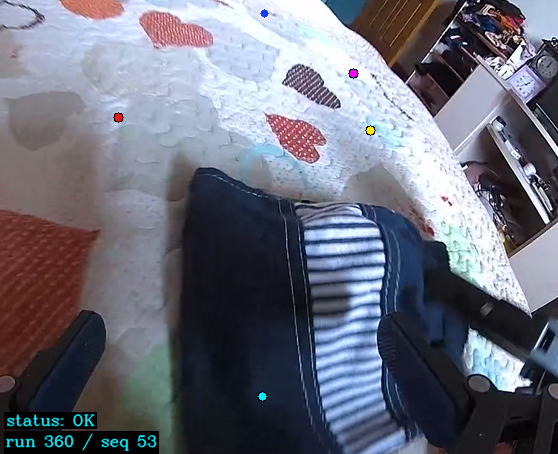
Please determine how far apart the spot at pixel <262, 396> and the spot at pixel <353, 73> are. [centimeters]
45.2

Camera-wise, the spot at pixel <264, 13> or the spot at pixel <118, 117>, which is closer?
spot at pixel <118, 117>

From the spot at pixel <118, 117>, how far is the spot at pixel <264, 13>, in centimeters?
38.5

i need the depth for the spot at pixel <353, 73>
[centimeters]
43.7

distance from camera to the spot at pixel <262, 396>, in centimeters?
11.6

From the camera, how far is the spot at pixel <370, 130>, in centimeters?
35.4

